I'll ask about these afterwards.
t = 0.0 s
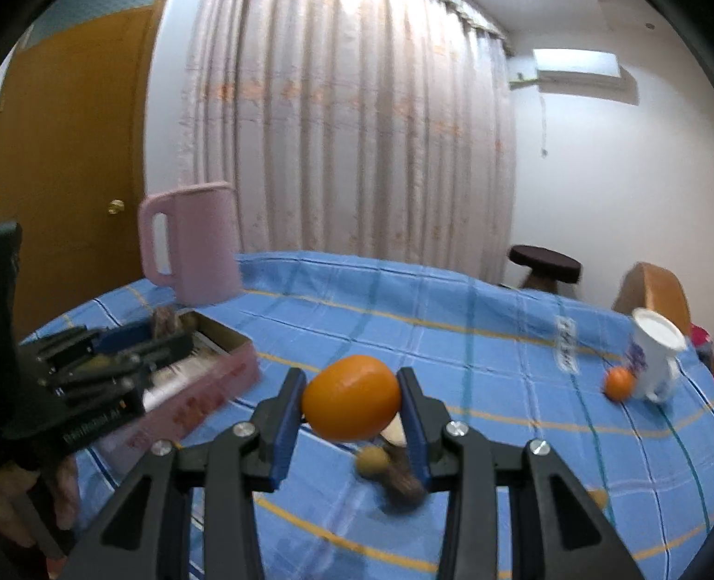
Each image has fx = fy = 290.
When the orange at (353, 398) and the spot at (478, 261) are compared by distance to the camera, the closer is the orange at (353, 398).
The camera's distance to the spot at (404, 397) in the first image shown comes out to 9.8cm.
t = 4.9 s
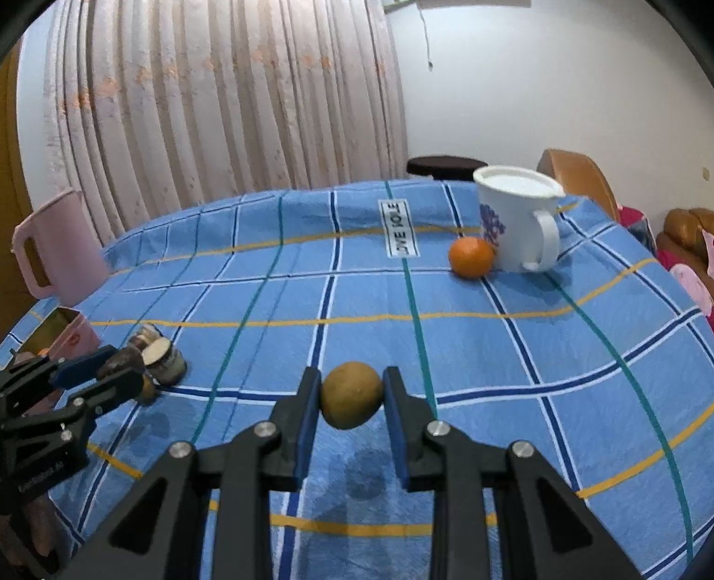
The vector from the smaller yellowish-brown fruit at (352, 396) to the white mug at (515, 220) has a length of 23.1cm.
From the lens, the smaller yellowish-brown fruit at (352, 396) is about 10.1cm away.
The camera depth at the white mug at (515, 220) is 23.6cm.
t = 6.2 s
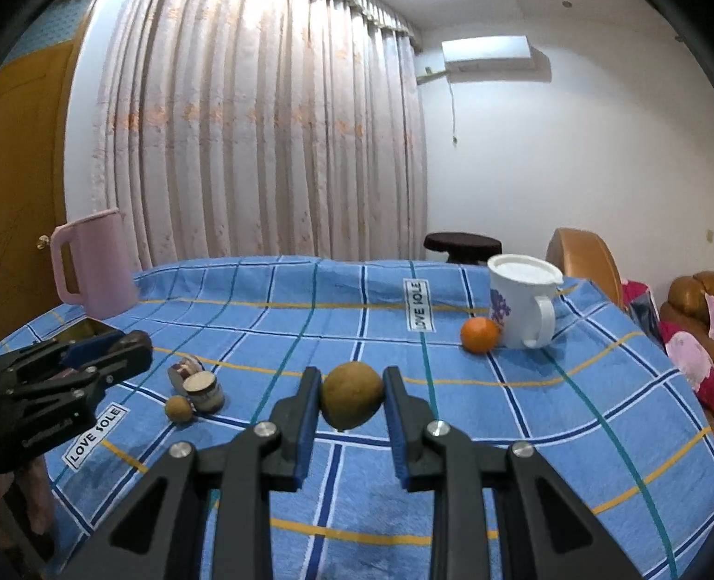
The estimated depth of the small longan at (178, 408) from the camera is 19.3cm.
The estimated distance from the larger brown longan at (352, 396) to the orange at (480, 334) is 24.7cm.
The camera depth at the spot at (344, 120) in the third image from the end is 117.9cm.
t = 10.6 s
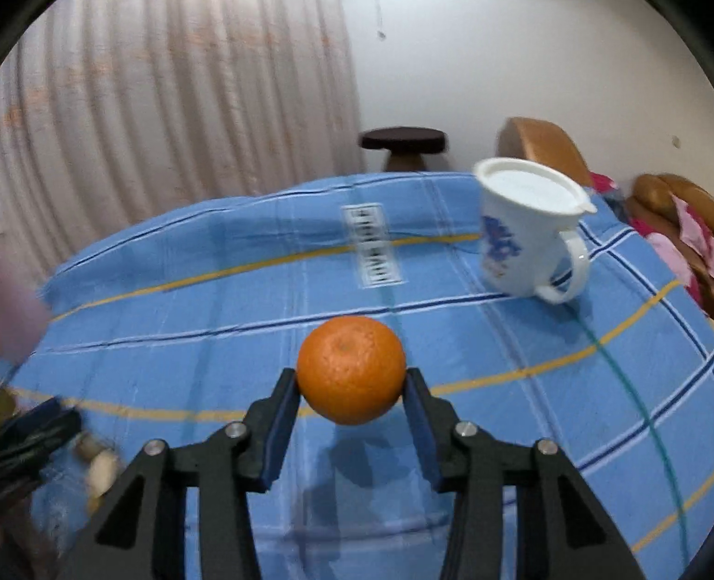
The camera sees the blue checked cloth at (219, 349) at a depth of 21.1cm.
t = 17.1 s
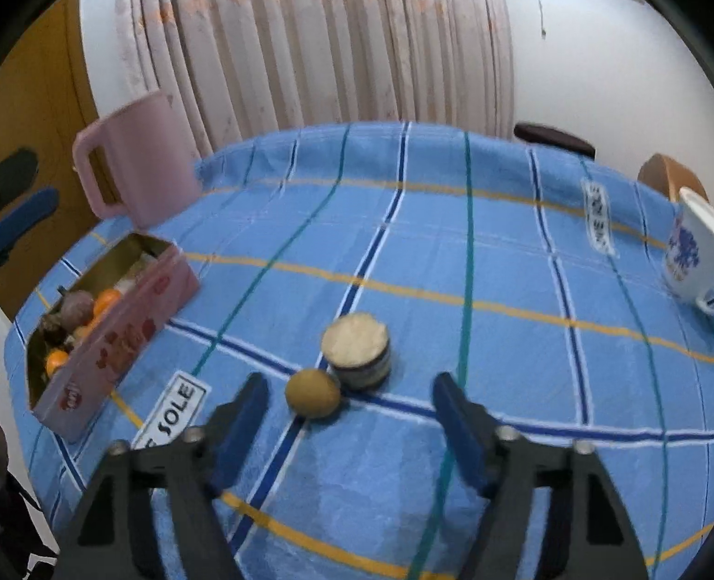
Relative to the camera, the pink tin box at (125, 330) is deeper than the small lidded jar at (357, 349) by 3.3cm.
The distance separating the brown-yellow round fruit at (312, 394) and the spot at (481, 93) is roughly 218.6cm.
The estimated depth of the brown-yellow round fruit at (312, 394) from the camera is 12.1cm.
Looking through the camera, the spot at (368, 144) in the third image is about 186.6cm away.
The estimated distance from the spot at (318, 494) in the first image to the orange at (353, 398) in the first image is 13.2cm.
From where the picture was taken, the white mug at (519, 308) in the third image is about 28.6cm away.
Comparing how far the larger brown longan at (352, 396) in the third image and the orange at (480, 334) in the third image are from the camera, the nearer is the larger brown longan.
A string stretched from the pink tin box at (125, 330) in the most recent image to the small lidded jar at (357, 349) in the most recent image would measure 18.1cm.
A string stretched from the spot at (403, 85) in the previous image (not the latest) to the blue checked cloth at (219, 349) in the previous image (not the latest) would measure 244.9cm.
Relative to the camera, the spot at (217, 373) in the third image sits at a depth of 27.2cm.
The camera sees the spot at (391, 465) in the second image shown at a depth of 12.9cm.
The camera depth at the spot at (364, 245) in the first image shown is 148.0cm.
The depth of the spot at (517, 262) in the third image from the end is 32.9cm.
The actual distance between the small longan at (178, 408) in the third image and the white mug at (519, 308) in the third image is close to 36.2cm.
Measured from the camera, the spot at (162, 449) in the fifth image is 6.0cm away.
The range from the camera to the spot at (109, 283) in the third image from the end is 41.0cm.
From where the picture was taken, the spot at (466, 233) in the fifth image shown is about 23.3cm away.
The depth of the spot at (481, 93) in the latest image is 149.8cm.
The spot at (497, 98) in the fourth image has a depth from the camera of 162.6cm.
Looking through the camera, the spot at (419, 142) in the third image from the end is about 227.5cm away.
